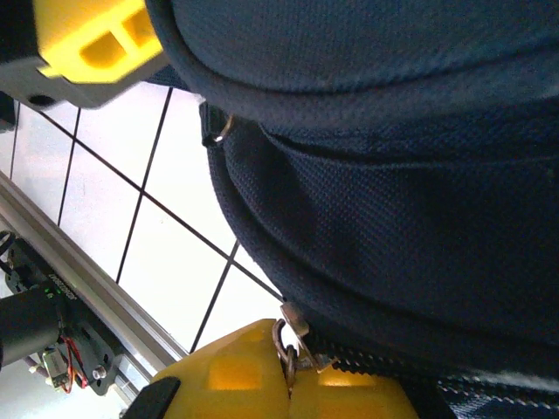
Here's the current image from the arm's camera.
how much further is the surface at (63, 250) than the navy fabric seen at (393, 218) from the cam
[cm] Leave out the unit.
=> 29.2
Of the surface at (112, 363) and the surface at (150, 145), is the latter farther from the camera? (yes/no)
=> no
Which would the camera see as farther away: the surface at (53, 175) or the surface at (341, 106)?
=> surface at (53, 175)
